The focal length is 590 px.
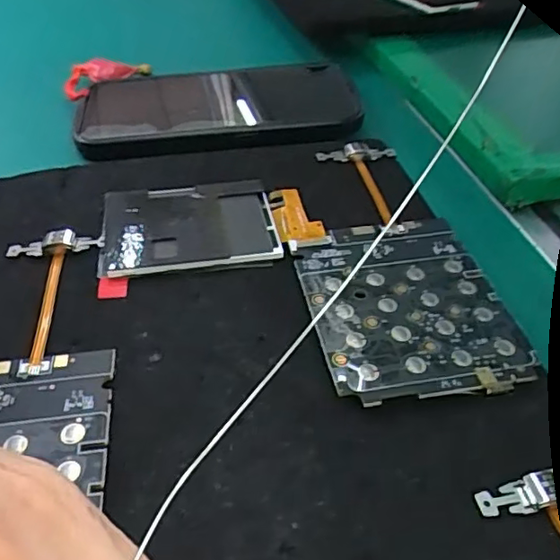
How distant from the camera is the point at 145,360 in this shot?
17.9cm

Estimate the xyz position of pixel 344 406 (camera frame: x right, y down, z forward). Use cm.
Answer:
(1.8, 3.5, 16.4)

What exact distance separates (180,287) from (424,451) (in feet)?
0.315

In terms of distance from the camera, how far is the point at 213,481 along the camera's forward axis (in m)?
0.150

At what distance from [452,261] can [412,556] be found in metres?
0.104

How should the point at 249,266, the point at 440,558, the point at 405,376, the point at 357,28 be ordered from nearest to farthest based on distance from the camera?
the point at 440,558 < the point at 405,376 < the point at 249,266 < the point at 357,28

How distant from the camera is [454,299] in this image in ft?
0.630

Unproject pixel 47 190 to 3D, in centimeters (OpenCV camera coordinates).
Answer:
(-9.4, -3.6, 23.8)

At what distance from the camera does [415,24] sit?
401 millimetres

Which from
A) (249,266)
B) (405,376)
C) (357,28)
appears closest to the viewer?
(405,376)

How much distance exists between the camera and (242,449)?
158 millimetres

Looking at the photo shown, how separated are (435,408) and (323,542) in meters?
0.049

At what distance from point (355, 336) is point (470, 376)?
0.035 meters

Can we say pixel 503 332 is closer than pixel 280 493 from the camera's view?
No

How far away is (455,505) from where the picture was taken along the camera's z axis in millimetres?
145

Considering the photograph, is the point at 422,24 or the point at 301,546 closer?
the point at 301,546

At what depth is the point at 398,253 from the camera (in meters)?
0.209

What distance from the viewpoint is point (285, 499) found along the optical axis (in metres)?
0.147

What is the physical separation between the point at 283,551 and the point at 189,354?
6.6 cm

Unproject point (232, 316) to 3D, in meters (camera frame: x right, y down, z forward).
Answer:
(-0.015, 0.012, 0.191)

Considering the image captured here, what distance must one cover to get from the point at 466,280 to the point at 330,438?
0.076m

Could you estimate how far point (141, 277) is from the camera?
0.667 feet

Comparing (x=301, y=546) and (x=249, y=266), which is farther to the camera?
(x=249, y=266)
